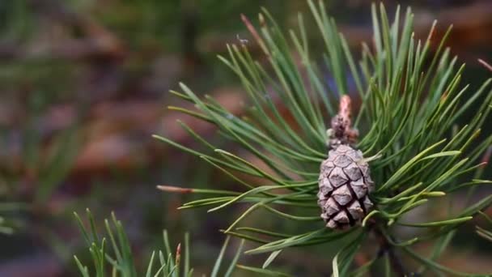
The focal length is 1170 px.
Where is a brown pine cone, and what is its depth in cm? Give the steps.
Position in the image: (344, 187)
Opposite edges: (341, 228), (345, 144)
Size in the image = √((345 - 341)² + (228 - 144)²) = 84 px
Real size ≈ 3.9 cm
Distance = focal length × real size / size in the image = 1170 × 3.9 / 84 = 54.3 cm
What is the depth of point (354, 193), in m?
0.540
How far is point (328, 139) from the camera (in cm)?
58.7
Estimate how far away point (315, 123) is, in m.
0.599
